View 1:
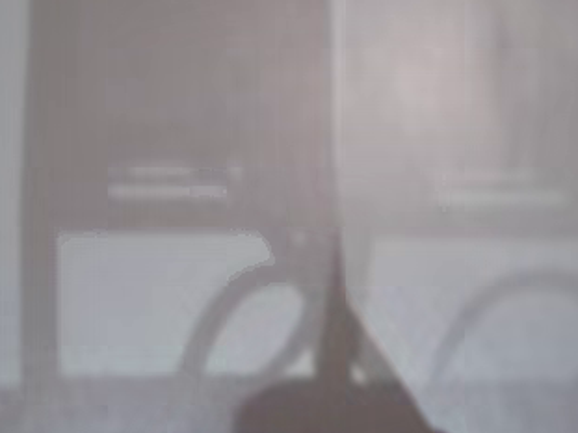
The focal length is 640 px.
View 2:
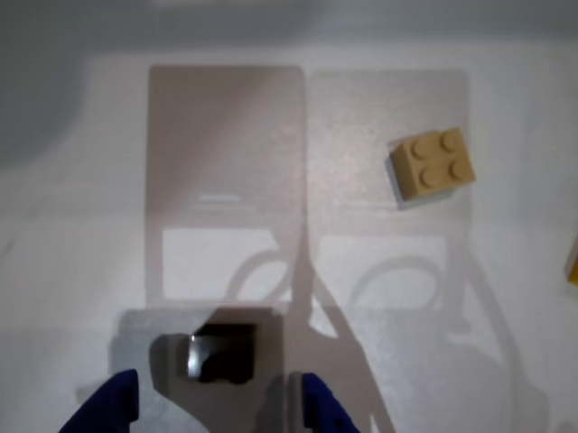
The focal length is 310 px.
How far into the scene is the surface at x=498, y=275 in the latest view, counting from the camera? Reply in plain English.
Maybe 9.6 cm.
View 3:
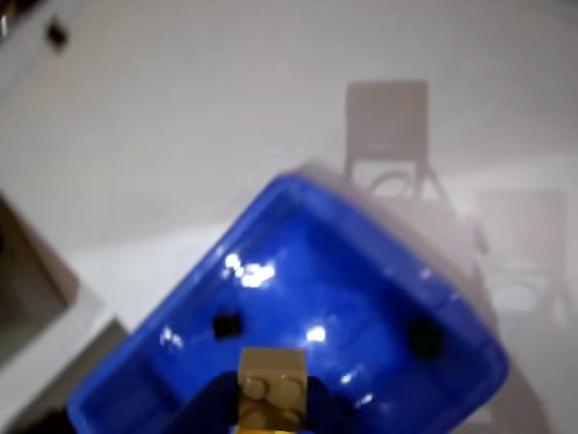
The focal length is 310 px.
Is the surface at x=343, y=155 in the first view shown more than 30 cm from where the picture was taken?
no
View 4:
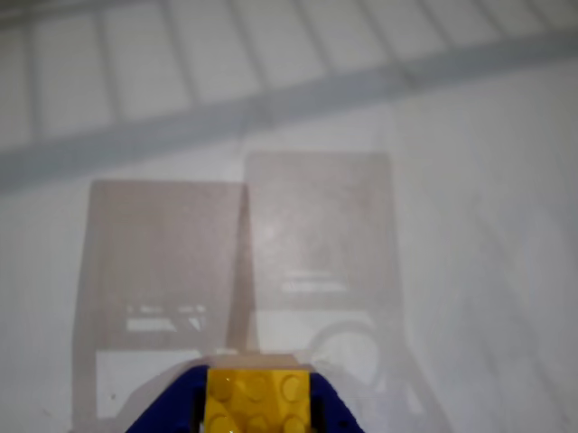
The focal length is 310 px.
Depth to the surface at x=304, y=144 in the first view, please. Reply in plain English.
The camera is 14.9 cm from the surface at x=304, y=144 in the first view.
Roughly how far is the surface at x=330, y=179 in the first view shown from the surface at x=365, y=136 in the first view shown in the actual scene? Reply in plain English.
Close to 1.3 cm.
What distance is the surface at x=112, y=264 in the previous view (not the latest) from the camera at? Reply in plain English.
Looks like 27.9 cm.
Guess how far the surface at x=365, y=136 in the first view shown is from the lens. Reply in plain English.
14.8 cm from the camera.
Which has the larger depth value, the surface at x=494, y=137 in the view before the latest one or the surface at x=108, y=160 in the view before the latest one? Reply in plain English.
The surface at x=108, y=160 in the view before the latest one lies farther out.
